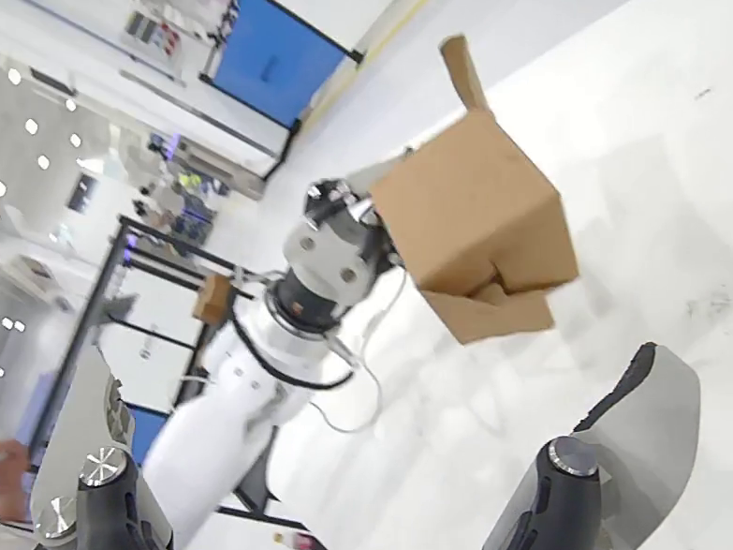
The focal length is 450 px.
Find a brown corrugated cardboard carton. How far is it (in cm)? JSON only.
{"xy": [473, 216], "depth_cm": 23.2}
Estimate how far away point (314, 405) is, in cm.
67.7
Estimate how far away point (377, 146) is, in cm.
243.0
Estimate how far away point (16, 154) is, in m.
4.826
